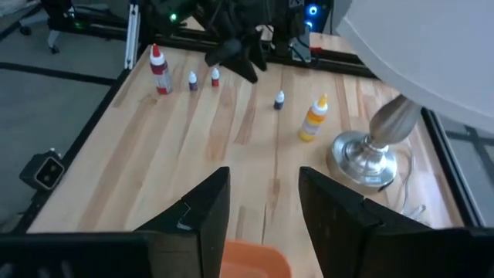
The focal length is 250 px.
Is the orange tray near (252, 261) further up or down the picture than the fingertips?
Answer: down
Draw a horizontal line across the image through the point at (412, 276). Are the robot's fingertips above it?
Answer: yes
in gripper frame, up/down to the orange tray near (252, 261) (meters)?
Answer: down: 0.238 m
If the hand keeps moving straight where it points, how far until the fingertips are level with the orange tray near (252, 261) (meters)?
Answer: 0.180 m
